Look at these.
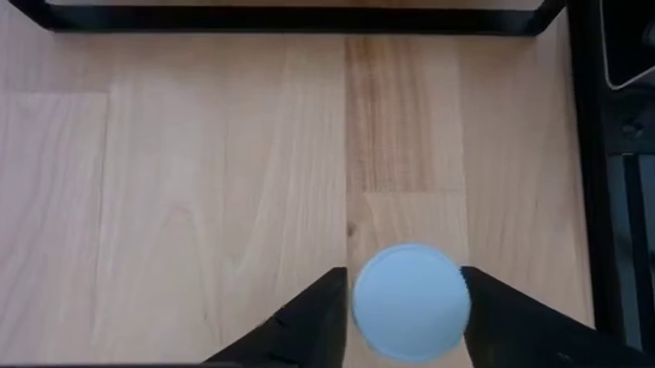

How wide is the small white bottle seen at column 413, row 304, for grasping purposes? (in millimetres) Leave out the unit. 27
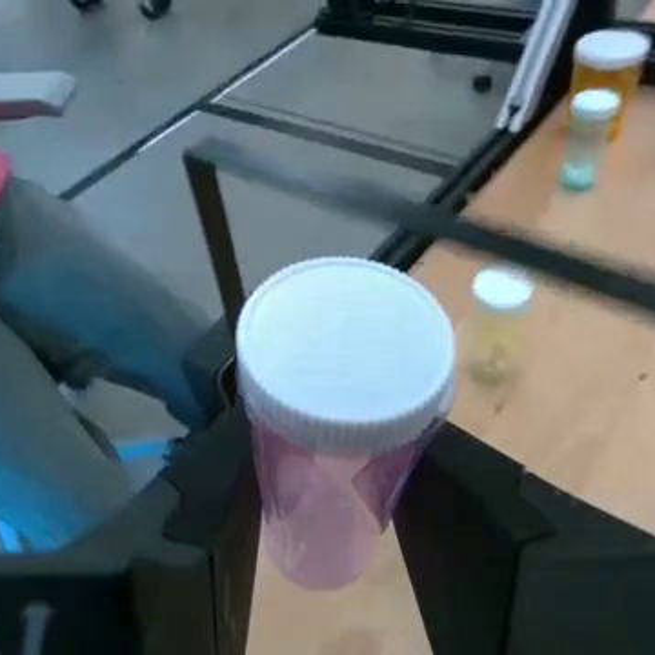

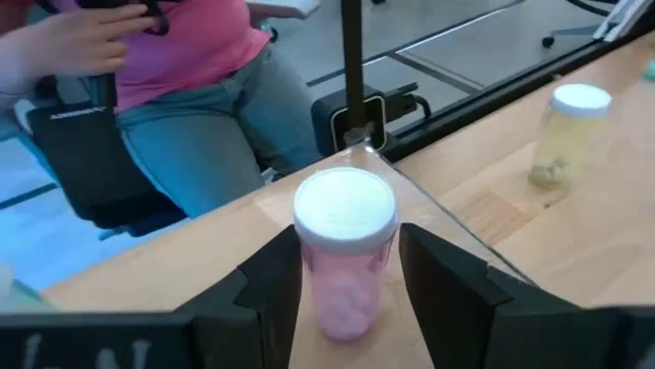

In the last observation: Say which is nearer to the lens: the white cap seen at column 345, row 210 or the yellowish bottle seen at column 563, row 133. white cap
